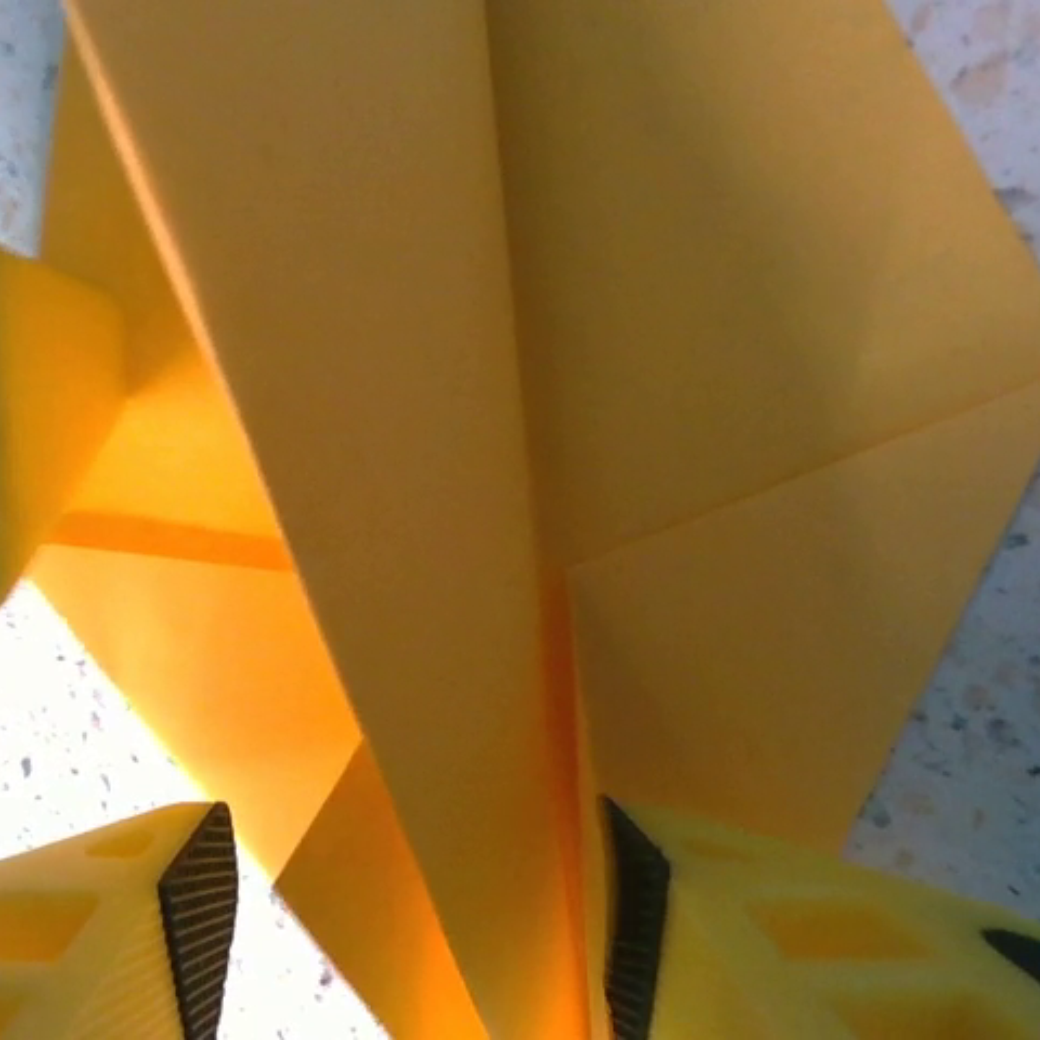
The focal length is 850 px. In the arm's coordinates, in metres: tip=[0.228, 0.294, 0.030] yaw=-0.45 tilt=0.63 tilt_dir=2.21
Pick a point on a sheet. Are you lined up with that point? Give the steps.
Sheet: at (679, 282)
Going straight down, the gripper lands at: (502, 767)
Error right in the picture ≈ 0.020 m
Error up in the picture ≈ 0.060 m
Picture right, in the arm's axes = (cos(yaw), sin(yaw)) = (cos(-0.45), sin(-0.45)) = (0.900, -0.435)
Picture up, in the arm's axes = (-sin(yaw), cos(yaw)) = (0.435, 0.900)
Move = error right * picture right + error up * picture up = 0.020 * (0.900, -0.435) + 0.060 * (0.435, 0.900) = (0.044, 0.045) m
Goal = tip + move = (0.228, 0.294) + (0.044, 0.045) = (0.272, 0.339) m
Distance to move = sqrt(0.044^2 + 0.045^2) = 0.063 m
Lined up (within 0.02 m)? 0.063 >= 0.02, so no
